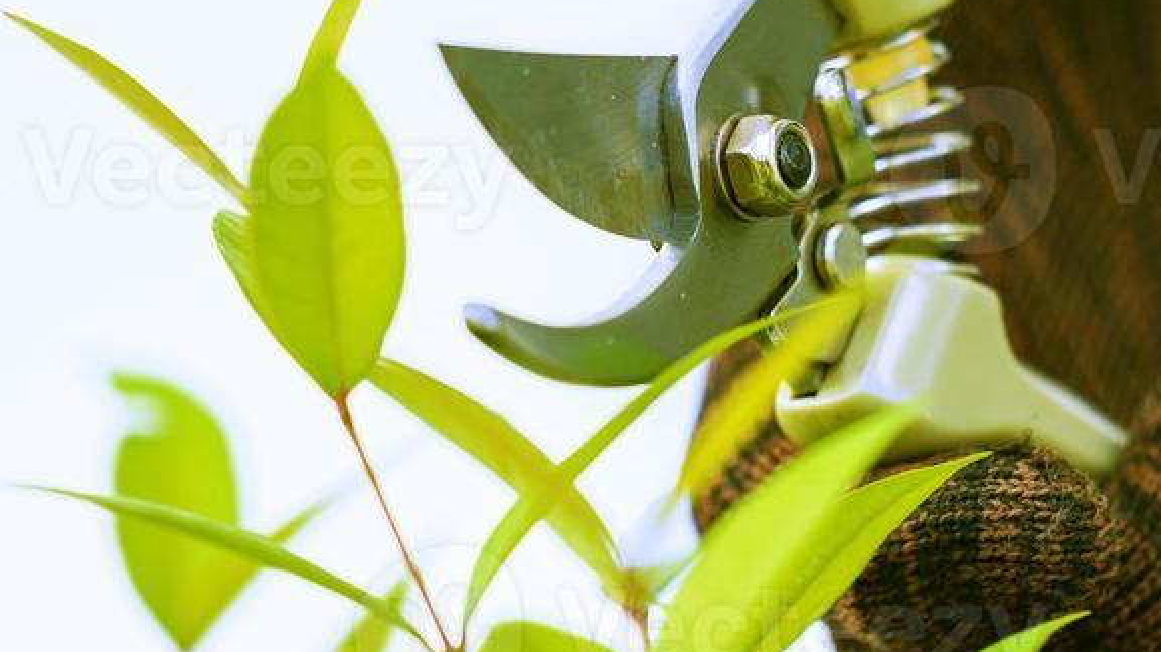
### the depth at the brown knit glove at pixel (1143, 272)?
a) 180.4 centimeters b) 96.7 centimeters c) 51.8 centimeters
c)

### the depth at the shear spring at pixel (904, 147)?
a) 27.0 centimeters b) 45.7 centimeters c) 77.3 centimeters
b)

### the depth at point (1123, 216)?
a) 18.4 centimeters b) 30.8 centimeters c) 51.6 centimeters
c)

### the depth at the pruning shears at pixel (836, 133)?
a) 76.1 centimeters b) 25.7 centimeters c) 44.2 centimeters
c)

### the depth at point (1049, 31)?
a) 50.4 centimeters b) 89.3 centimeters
a)

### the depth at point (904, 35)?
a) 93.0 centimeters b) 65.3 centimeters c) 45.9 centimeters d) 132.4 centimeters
c)

